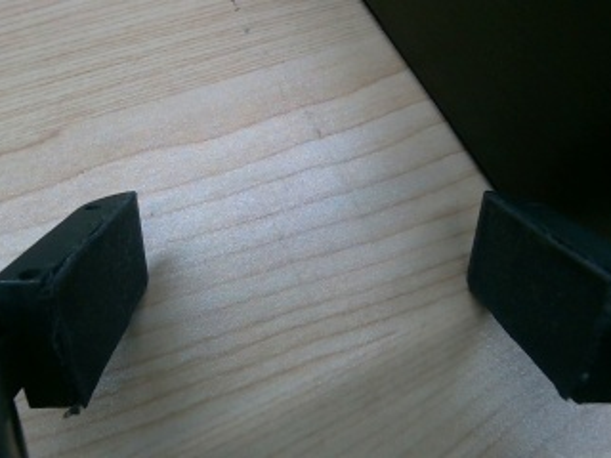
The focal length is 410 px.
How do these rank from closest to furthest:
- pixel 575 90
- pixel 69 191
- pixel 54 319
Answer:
pixel 54 319
pixel 575 90
pixel 69 191

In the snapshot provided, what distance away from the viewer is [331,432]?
0.288ft

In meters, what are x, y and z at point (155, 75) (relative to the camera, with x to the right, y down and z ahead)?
(-0.046, -0.047, 0.123)

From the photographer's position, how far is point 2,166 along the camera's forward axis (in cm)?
10.7

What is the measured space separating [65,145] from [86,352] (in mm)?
68

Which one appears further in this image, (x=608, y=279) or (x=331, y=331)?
(x=331, y=331)

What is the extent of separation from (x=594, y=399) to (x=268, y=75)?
110mm

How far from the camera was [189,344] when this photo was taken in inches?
3.64

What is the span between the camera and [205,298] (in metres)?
0.097

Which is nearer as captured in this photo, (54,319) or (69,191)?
(54,319)

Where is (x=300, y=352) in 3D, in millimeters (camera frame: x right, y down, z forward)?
(-1, 28, 94)

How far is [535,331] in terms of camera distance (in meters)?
0.078

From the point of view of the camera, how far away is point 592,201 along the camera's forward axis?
0.286 ft

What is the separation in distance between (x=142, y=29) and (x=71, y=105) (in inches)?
1.41

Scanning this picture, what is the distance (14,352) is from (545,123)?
0.109 metres

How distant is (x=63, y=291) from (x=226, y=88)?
0.266 feet

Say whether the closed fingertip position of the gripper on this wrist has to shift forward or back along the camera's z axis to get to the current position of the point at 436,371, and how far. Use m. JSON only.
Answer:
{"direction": "back", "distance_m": 0.018}

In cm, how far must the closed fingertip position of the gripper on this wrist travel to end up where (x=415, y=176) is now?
3.4

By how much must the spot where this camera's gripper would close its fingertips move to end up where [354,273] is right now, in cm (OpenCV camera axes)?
(0.8, 0.5, -1.1)

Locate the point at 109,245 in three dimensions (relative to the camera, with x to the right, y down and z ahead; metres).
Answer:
(-0.037, 0.003, 0.075)

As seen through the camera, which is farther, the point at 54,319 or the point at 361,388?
the point at 361,388

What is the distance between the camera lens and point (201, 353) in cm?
9.2

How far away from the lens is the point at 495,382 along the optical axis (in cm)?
9.5

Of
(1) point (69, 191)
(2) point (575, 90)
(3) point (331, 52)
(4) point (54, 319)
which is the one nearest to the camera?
(4) point (54, 319)

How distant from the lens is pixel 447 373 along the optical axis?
0.095 meters

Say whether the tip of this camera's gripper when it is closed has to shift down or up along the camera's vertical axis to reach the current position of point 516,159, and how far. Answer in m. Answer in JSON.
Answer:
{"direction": "up", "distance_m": 0.023}

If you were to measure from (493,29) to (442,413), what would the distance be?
0.280 feet
